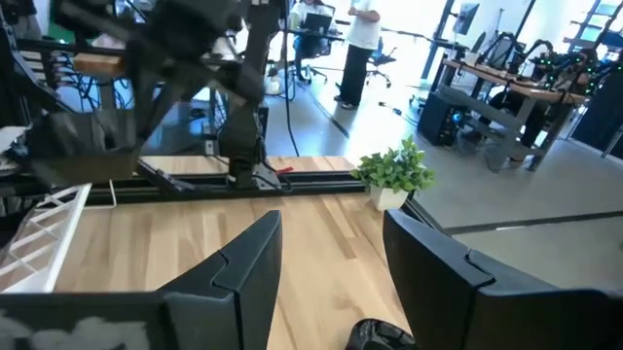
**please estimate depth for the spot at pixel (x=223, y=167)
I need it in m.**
0.759 m.

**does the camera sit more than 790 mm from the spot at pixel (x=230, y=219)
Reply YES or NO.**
NO.

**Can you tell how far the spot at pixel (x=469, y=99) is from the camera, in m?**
3.445 m.

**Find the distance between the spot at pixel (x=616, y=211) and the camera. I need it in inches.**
114.2 in.

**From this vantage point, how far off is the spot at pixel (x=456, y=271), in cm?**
6.5 cm.

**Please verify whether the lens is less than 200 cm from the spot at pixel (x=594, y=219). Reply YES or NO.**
NO.

